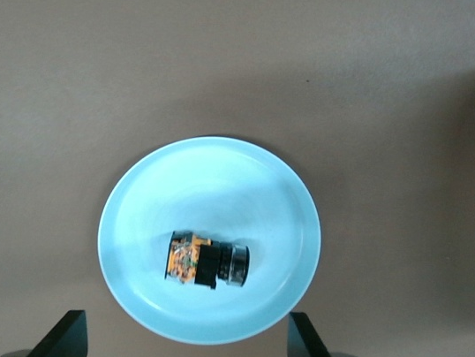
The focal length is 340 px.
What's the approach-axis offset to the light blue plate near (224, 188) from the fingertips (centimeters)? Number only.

13.1

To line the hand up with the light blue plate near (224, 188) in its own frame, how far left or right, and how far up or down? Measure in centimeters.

right by 2.4 and up by 6.1

